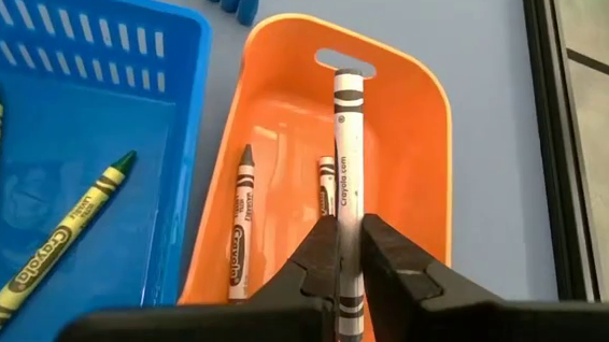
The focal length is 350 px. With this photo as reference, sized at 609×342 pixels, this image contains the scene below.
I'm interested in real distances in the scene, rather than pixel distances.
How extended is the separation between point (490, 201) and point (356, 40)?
0.505 ft

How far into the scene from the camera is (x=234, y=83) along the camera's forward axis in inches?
8.13

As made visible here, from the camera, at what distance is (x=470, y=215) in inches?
9.14

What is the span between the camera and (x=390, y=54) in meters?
0.173

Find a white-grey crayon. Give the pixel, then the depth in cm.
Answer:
(347,146), 9.9 cm

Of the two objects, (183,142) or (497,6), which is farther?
(497,6)

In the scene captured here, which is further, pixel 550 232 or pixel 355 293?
pixel 550 232

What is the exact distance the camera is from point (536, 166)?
268 mm

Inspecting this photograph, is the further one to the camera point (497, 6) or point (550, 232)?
point (497, 6)

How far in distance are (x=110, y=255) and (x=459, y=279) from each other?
15.0 centimetres

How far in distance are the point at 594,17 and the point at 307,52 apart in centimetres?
277.2

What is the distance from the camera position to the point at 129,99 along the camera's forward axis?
0.182 meters

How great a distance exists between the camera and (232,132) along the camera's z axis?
6.37 inches

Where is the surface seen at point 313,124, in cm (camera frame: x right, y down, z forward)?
(0.6, -2.8, 21.0)

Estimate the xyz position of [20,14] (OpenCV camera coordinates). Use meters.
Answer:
(-0.112, -0.062, 0.143)

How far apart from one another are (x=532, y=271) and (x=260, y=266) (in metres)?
0.190

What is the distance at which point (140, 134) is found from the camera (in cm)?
17.8

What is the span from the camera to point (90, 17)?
0.145 metres

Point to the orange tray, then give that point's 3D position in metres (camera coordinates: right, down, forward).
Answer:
(404, 125), at (0.055, -0.025, 0.193)
